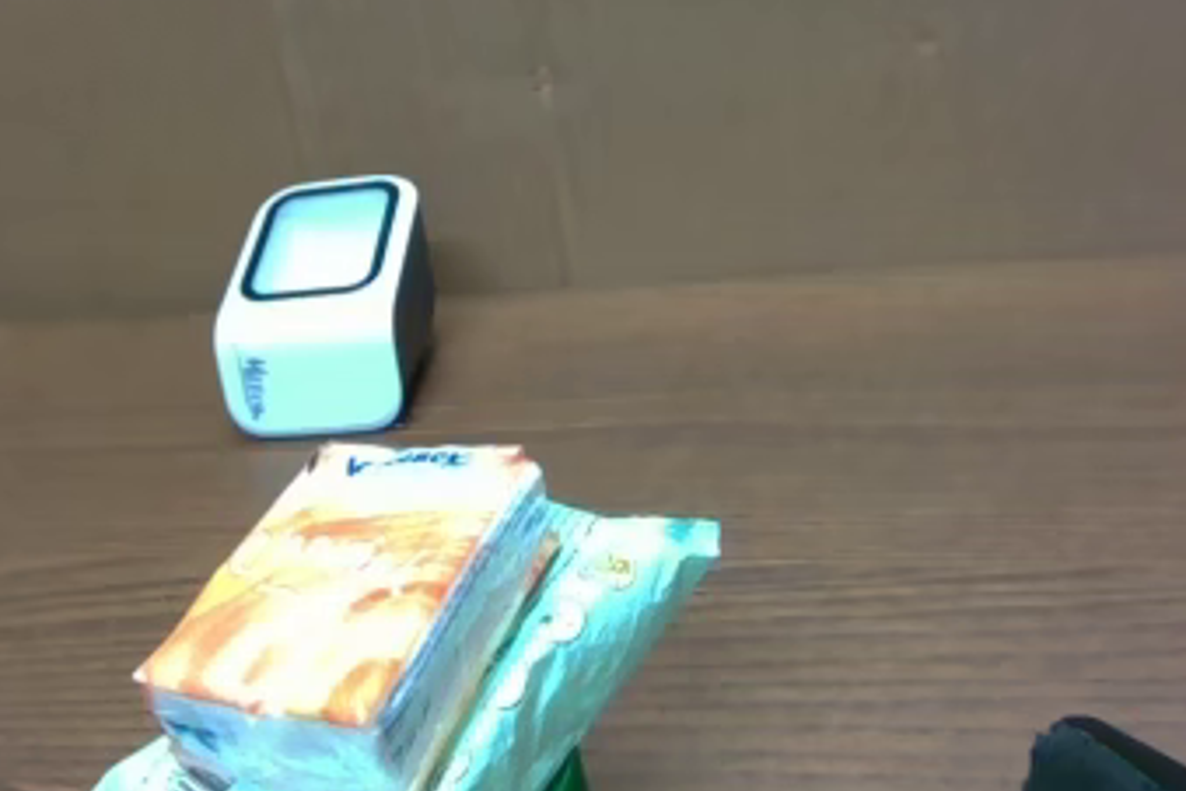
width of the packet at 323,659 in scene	5.4 cm
